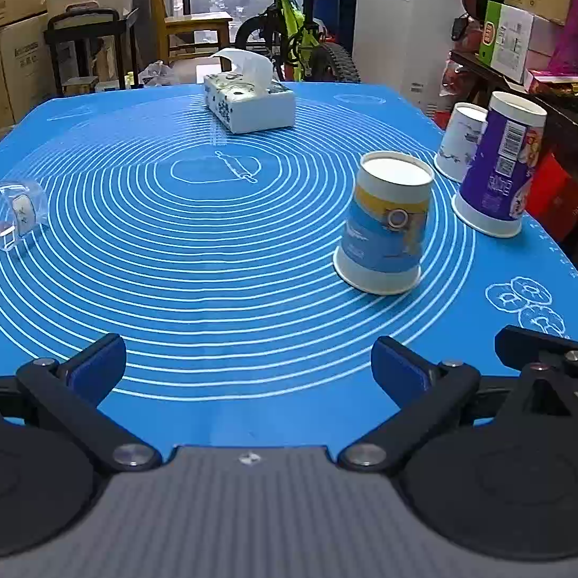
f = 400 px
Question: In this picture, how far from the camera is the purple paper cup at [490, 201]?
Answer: 0.315 m

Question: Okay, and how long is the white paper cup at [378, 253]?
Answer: 0.100 m

